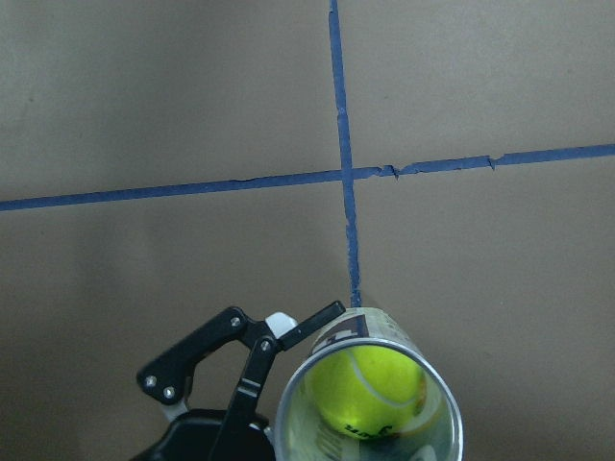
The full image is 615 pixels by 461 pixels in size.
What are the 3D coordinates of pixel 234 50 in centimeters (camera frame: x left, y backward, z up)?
(7.2, -43.3, 17.4)

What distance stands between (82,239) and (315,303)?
0.779ft

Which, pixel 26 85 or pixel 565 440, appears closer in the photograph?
pixel 565 440

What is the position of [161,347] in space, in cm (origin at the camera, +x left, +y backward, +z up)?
(13.6, -41.2, -11.0)

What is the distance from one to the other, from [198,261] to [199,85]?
0.17 meters

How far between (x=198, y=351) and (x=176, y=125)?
11.04 inches

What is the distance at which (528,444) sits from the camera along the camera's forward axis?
0.36 meters

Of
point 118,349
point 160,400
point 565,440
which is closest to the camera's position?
point 160,400

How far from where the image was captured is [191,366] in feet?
0.71

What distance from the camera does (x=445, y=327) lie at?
1.247 feet

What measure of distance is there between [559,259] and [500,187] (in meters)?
0.08

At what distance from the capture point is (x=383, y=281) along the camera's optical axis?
15.40 inches

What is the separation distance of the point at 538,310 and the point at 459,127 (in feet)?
0.56

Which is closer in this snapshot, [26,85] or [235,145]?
[235,145]

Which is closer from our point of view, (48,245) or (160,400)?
(160,400)

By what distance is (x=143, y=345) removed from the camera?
0.41 meters

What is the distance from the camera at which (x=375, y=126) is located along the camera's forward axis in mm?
407

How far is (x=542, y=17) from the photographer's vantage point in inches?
15.62

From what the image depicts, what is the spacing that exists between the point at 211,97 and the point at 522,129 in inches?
11.30

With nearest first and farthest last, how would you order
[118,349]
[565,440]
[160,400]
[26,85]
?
[160,400]
[565,440]
[118,349]
[26,85]

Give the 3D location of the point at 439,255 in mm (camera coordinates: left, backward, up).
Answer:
(-114, -387, -23)

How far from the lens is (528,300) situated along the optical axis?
1.225 feet

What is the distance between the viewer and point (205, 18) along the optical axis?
1.447 feet
